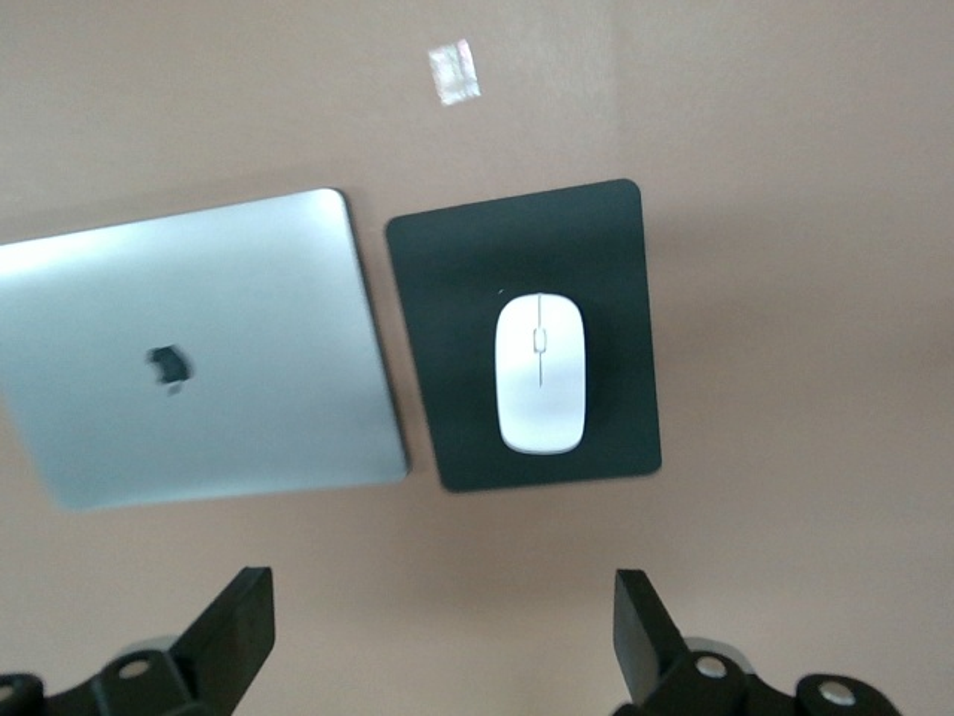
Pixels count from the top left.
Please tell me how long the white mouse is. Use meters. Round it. 0.11 meters.
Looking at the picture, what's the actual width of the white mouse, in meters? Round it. 0.06 meters.
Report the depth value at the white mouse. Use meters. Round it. 0.37 meters.
